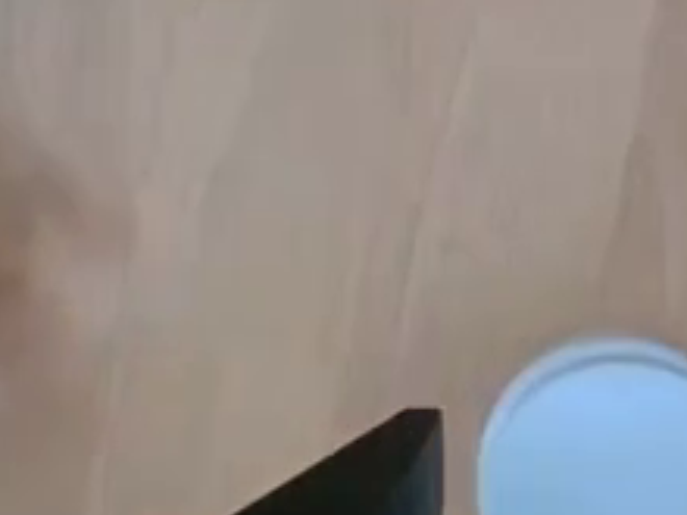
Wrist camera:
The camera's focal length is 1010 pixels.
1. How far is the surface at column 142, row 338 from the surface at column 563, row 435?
0.112 metres.
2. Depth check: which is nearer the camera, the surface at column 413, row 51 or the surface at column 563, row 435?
The surface at column 563, row 435.
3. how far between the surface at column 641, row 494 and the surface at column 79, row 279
0.134 metres.
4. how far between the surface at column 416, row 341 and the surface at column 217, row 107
0.063 metres.
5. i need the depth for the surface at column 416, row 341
0.203 metres.
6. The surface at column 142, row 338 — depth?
0.217 metres.
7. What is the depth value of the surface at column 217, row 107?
0.216 metres.
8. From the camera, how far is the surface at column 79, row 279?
0.221 metres.
